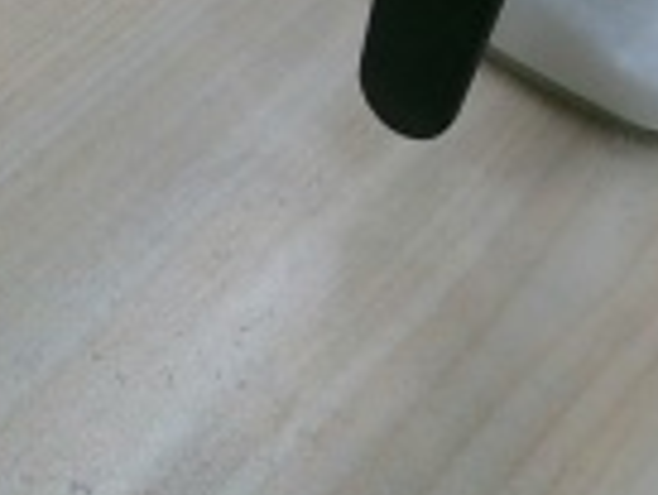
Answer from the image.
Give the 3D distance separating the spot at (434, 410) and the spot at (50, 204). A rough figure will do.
65 millimetres
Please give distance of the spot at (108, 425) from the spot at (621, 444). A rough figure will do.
69 millimetres
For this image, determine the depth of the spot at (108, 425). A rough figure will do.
138 millimetres
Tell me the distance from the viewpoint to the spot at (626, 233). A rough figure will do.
164 millimetres
